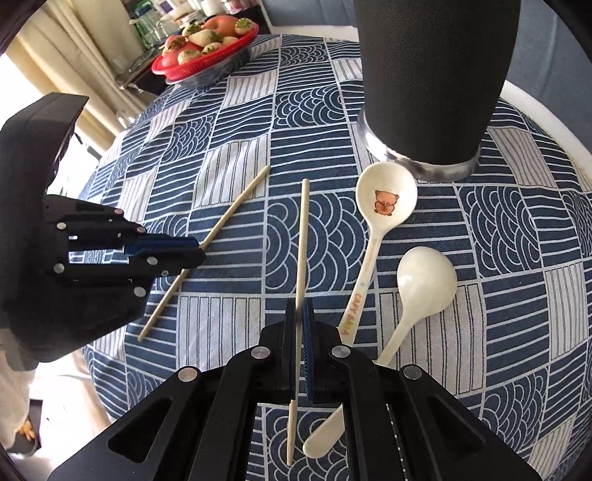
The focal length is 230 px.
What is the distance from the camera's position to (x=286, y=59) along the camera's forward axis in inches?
10.81

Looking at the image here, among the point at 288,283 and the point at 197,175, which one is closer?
the point at 288,283

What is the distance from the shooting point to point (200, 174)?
8.30 inches

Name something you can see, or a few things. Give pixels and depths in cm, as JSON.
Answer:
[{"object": "tall black holder", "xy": [435, 79], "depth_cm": 8.6}, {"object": "plain spoon", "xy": [425, 280], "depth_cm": 11.8}]

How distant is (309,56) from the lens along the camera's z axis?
0.872 feet

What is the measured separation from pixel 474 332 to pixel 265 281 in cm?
14.6

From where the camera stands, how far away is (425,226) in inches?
5.62

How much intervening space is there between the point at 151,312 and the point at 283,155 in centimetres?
18.0

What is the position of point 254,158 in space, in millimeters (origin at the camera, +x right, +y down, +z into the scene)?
(-37, -74, 200)

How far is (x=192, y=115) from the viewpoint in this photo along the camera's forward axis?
0.267 m

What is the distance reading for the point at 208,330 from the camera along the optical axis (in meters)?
0.152

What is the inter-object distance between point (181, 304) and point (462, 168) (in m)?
0.247

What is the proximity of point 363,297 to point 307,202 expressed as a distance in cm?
7.2

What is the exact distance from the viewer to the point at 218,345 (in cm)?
14.7

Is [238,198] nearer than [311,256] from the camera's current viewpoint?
No

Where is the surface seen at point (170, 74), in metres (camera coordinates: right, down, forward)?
(-0.178, -0.241, 0.237)

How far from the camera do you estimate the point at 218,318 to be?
154mm

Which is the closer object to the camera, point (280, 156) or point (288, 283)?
point (288, 283)
